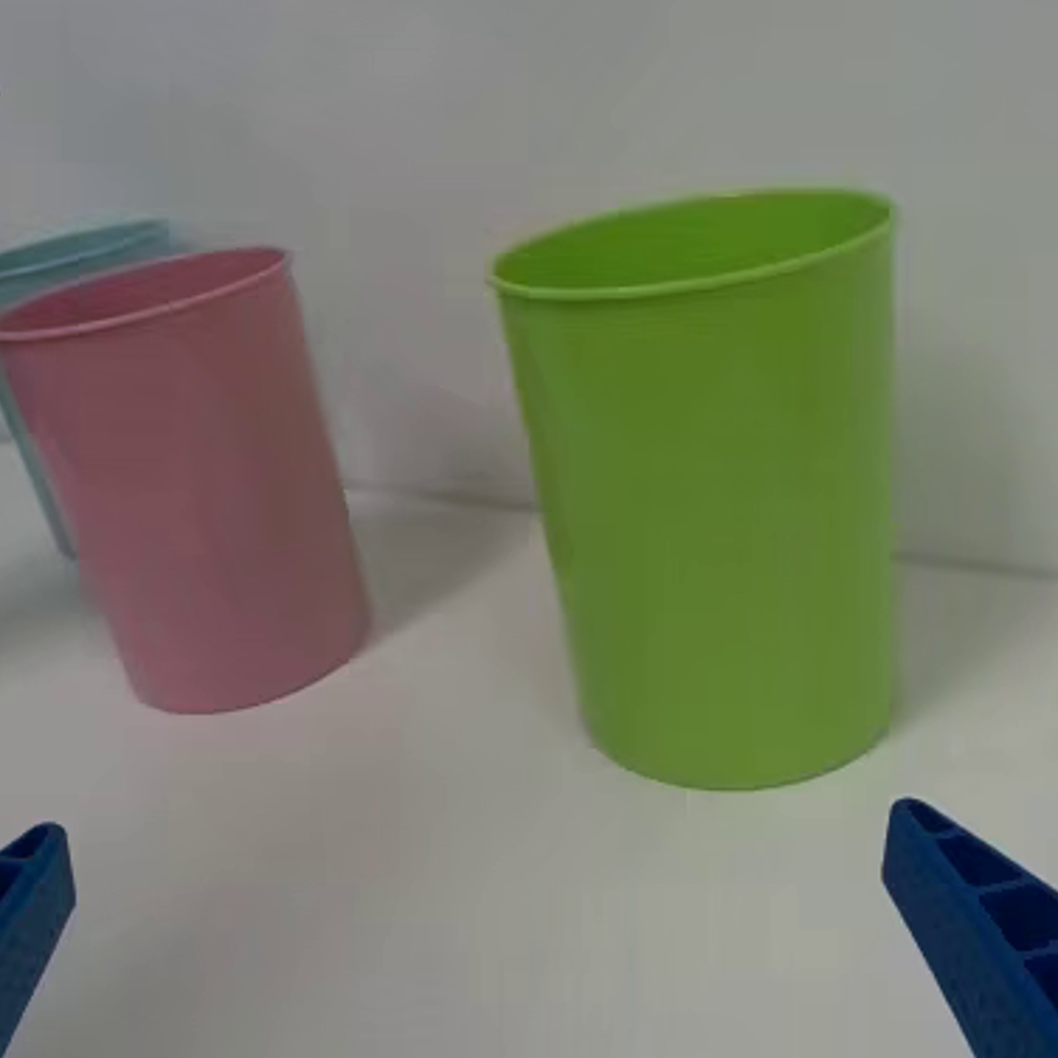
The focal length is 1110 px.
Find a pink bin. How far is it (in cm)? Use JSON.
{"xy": [192, 482], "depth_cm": 53.8}
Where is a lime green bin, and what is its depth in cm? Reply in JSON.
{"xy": [710, 482], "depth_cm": 38.8}
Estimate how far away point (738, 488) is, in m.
0.388
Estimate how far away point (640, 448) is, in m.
0.390
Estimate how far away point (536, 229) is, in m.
0.632
